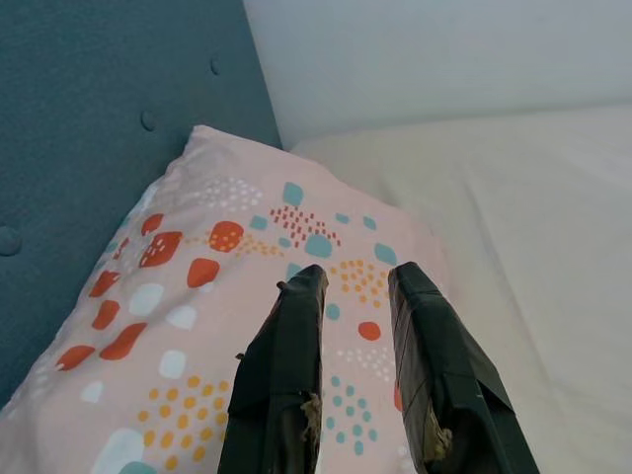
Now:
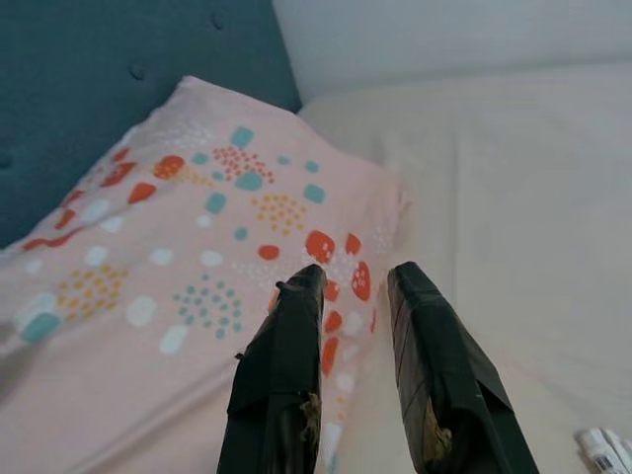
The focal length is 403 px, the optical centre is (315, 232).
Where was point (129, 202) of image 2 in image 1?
[191, 286]
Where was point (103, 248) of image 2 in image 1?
[179, 352]
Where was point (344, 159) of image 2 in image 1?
[394, 211]
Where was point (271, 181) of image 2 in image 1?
[338, 243]
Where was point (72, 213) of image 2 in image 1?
[114, 305]
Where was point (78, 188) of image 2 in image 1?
[105, 268]
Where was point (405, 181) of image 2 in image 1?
[432, 226]
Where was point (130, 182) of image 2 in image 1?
[183, 258]
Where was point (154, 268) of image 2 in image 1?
hidden
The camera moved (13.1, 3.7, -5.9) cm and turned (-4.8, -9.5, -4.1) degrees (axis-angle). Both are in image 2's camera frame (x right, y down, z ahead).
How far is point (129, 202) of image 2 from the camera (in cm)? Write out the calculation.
Same point in image 1: (191, 286)
Lens distortion: small
Without the rotation = (191, 286) rotated by (4.8, 9.5, 4.1) degrees = (260, 244)
Parallax in x = 260 - 129 = 131 px
Pixels from centre = 260 - 315 = -55 px
Depth = (focal length * move right - pixels from centre * move ahead) / parallax = (403 * 13.1 - (-55) * (-5.9)) / 131 = (5279.3 - 324.5) / 131 = 4954.8 / 131 = 37.8 cm
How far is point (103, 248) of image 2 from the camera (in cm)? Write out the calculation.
Same point in image 1: (179, 352)
Lens distortion: small
Without the rotation = (179, 352) rotated by (4.8, 9.5, 4.1) degrees = (246, 305)
Parallax in x = 246 - 103 = 143 px
Pixels from centre = 246 - 315 = -69 px
Depth = (focal length * move right - pixels from centre * move ahead) / parallax = (403 * 13.1 - (-69) * (-5.9)) / 143 = (5279.3 - 407.1) / 143 = 4872.2 / 143 = 34.1 cm
